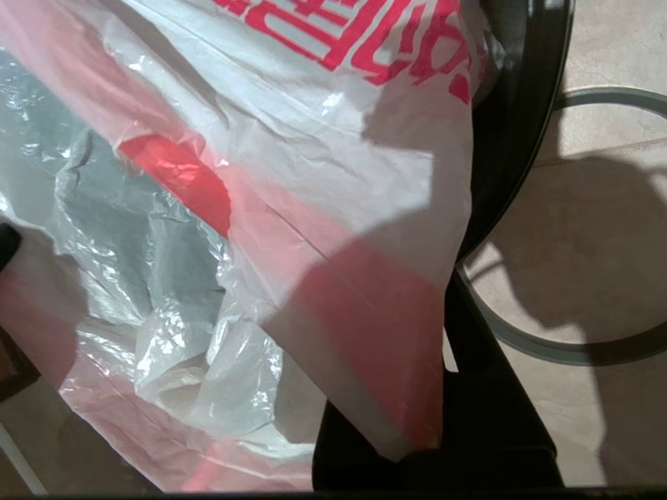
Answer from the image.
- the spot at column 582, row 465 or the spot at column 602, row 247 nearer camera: the spot at column 602, row 247
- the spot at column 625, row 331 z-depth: 41 cm
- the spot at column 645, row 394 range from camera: 42 cm
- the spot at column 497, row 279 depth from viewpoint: 44 cm
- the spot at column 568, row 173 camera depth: 38 cm
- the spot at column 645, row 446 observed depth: 44 cm
